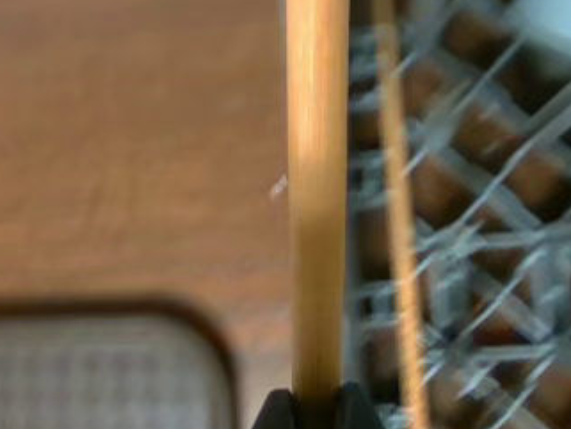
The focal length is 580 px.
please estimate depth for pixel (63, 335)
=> 33 centimeters
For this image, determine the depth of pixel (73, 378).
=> 33 centimeters
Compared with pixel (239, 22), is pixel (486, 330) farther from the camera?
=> no
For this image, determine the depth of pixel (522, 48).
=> 30 centimeters
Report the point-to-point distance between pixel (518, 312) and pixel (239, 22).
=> 22 centimeters
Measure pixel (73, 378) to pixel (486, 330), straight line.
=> 23 centimeters
